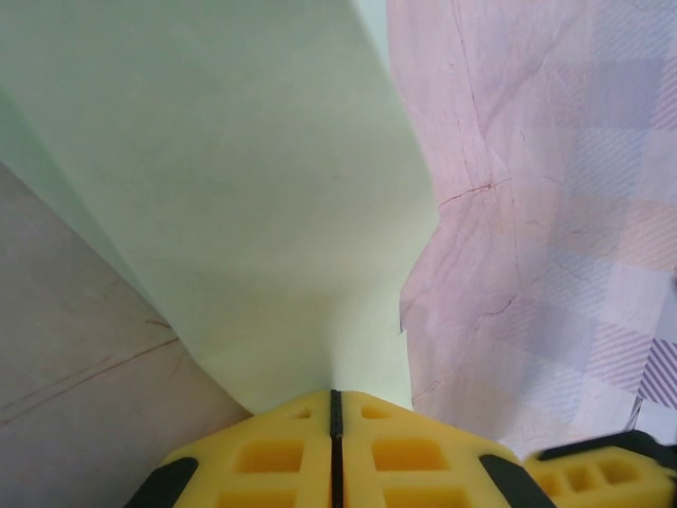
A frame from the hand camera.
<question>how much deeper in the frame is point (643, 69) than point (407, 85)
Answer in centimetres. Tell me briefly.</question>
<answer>11.7 cm.</answer>
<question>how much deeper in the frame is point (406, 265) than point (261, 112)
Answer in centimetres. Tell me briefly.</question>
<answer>3.6 cm.</answer>
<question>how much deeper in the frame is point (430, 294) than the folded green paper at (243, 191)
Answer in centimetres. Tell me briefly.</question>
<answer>4.4 cm.</answer>
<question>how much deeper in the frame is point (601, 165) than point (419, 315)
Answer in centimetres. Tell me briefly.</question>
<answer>8.1 cm.</answer>
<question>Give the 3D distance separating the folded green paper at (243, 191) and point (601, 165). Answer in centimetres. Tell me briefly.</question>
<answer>Looks like 19.2 cm.</answer>
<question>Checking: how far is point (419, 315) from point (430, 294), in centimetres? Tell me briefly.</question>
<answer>Just about 0.7 cm.</answer>
